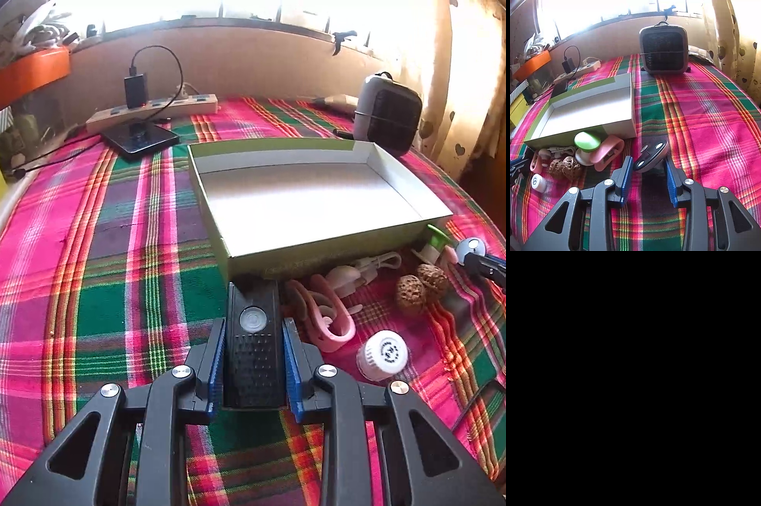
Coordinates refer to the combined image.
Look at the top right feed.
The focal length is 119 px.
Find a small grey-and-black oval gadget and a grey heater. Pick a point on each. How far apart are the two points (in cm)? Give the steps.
Small grey-and-black oval gadget: at (651, 154), depth ≈ 10.9 cm
Grey heater: at (663, 52), depth ≈ 23.3 cm
Difference across the image ≈ 20.8 cm
Depth difference = 23.3 - 10.9 = 12.4 cm
Total distance = √(difference across the image² + depth difference²) = √(20.8² + 12.4²) = 24.2 cm
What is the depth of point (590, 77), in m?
0.357
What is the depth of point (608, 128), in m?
0.145
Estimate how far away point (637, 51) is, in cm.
50.9
